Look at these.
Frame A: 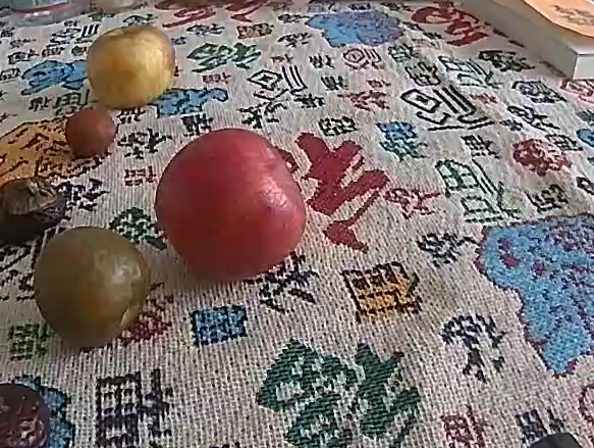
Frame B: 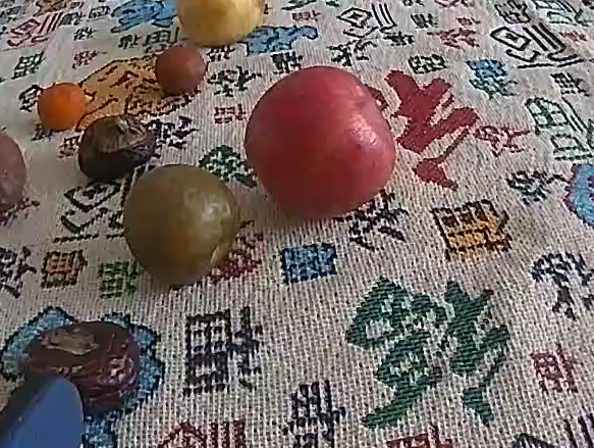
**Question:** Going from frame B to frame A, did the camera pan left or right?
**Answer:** Right.

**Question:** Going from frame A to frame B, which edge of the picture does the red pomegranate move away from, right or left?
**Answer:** Left.

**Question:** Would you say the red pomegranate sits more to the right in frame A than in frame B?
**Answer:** No.

